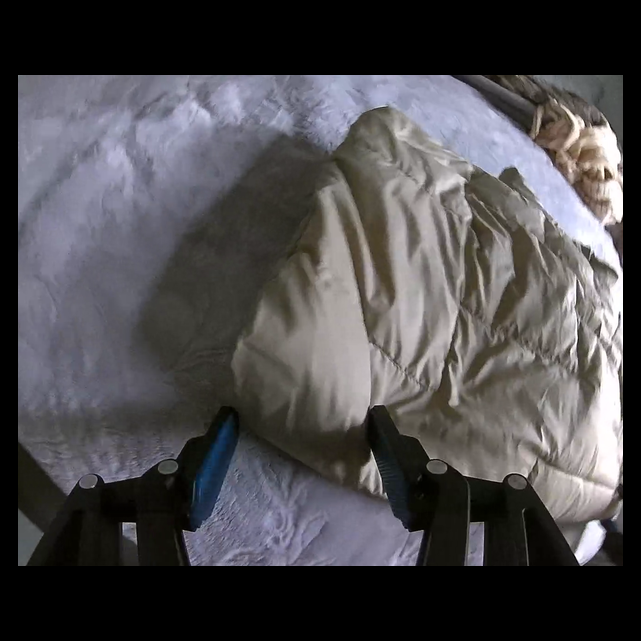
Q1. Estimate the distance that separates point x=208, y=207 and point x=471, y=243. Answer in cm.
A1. 17.8cm.

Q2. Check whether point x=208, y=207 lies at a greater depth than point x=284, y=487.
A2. Yes.

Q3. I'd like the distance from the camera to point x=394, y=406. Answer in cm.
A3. 13.8cm.

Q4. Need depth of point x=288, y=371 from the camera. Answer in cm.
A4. 10.8cm.

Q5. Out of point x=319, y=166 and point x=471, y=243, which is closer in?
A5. Point x=471, y=243.

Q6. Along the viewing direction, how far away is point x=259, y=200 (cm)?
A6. 19.0cm.

